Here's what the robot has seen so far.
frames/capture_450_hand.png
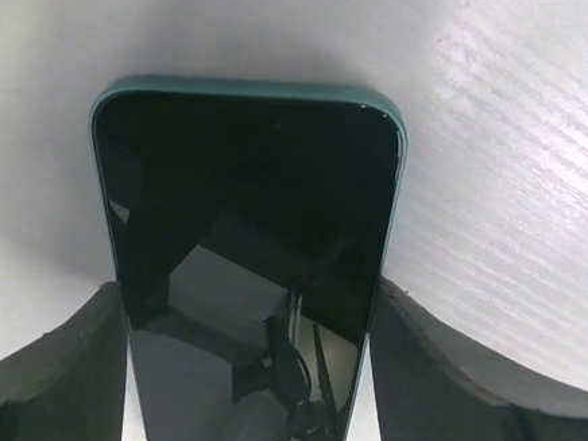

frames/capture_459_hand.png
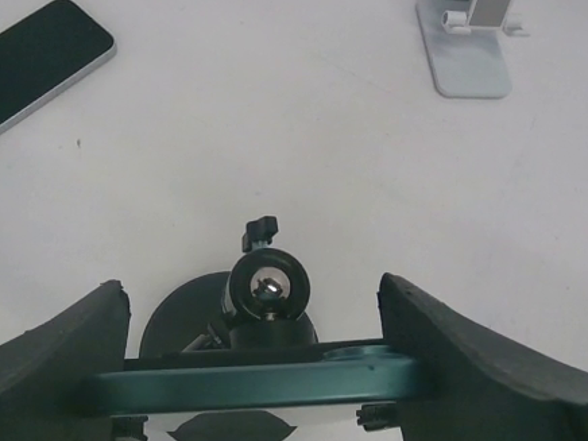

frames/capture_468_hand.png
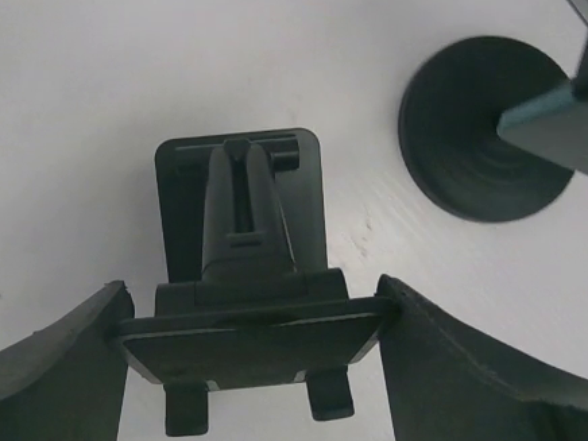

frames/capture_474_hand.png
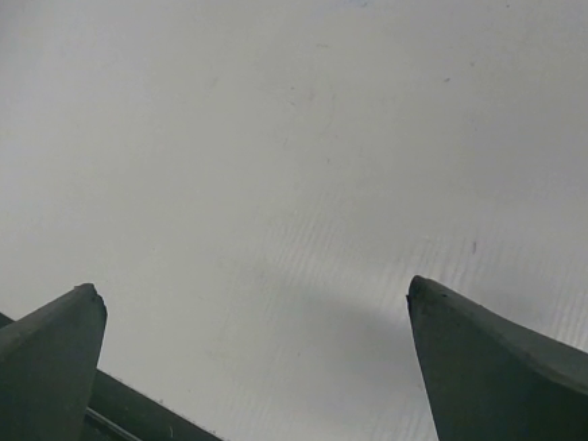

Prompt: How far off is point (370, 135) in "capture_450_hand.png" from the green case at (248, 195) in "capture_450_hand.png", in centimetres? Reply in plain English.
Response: Going straight from the green case at (248, 195) in "capture_450_hand.png" to point (370, 135) in "capture_450_hand.png" covers 3.1cm.

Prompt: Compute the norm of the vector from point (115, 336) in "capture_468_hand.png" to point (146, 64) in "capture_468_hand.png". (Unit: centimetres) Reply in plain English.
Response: Taking depth into account, point (115, 336) in "capture_468_hand.png" and point (146, 64) in "capture_468_hand.png" are 22.0cm apart.

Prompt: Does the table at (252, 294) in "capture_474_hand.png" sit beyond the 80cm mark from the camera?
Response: No

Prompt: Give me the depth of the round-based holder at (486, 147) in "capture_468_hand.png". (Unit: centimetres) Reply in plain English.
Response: The estimated depth of the round-based holder at (486, 147) in "capture_468_hand.png" from the camera is 31.0cm.

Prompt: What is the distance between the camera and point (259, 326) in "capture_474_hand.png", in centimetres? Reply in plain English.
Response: The scene depth at point (259, 326) in "capture_474_hand.png" is 33.8cm.

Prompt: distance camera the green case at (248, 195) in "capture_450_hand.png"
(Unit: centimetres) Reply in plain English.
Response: From where the picture was taken, the green case at (248, 195) in "capture_450_hand.png" is about 12.5cm away.

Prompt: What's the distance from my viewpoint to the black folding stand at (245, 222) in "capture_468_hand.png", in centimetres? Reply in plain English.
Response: Seen from the camera, the black folding stand at (245, 222) in "capture_468_hand.png" lies at a depth of 16.3cm.

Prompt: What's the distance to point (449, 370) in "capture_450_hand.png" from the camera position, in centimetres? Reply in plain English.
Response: Looking through the camera, point (449, 370) in "capture_450_hand.png" is about 8.5cm away.

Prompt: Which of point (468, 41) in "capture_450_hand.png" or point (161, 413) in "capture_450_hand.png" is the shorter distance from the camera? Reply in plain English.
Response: Weighing point (468, 41) in "capture_450_hand.png" against point (161, 413) in "capture_450_hand.png" for camera distance, the nearer is point (468, 41) in "capture_450_hand.png".

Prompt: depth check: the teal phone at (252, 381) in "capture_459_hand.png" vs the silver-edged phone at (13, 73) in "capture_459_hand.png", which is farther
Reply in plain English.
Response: Of the teal phone at (252, 381) in "capture_459_hand.png" and the silver-edged phone at (13, 73) in "capture_459_hand.png", the camera is farther from the silver-edged phone.

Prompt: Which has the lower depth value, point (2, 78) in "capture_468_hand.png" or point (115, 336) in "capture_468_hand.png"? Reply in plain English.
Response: Measured from the camera, the closer of point (2, 78) in "capture_468_hand.png" and point (115, 336) in "capture_468_hand.png" is point (115, 336) in "capture_468_hand.png".

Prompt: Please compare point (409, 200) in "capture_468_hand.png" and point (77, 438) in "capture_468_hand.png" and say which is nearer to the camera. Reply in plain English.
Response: Of point (409, 200) in "capture_468_hand.png" and point (77, 438) in "capture_468_hand.png", nearest the camera position is point (77, 438) in "capture_468_hand.png".

